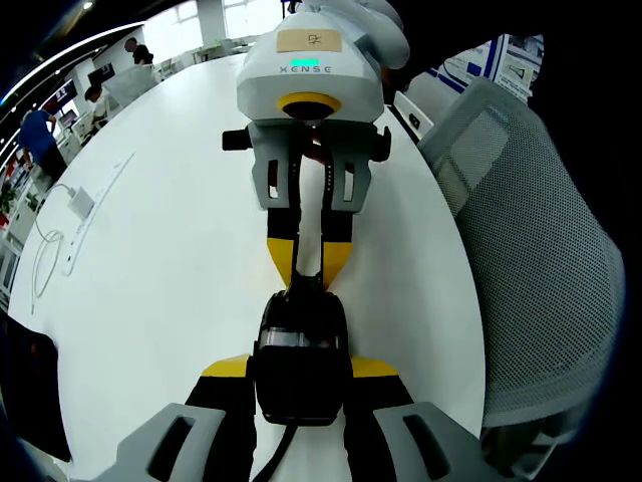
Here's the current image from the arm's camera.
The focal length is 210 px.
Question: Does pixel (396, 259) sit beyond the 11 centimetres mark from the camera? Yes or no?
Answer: yes

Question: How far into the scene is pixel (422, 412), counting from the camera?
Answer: approx. 5.0 centimetres

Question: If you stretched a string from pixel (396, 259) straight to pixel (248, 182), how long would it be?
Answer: approx. 19.6 centimetres

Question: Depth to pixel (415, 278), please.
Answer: approx. 19.3 centimetres

